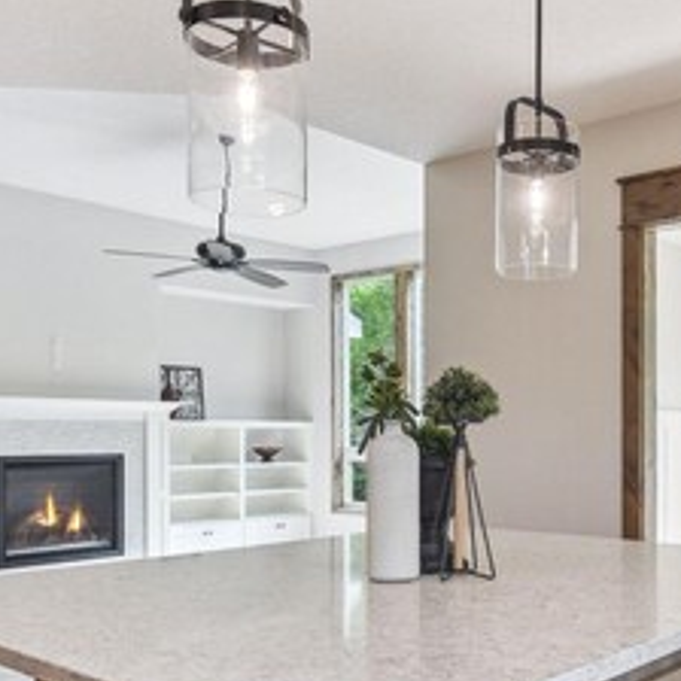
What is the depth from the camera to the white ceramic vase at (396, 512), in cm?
192.5
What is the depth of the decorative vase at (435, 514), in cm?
202.1
